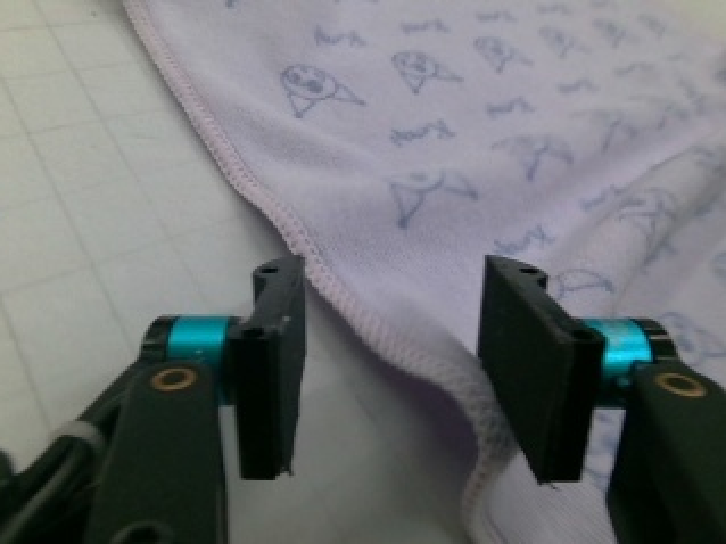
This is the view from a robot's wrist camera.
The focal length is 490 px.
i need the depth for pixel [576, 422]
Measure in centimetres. About 7.4 cm
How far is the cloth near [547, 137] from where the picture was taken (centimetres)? About 19.6 cm
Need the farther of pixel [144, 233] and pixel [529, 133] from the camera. Pixel [529, 133]
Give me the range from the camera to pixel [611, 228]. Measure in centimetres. About 17.3 cm
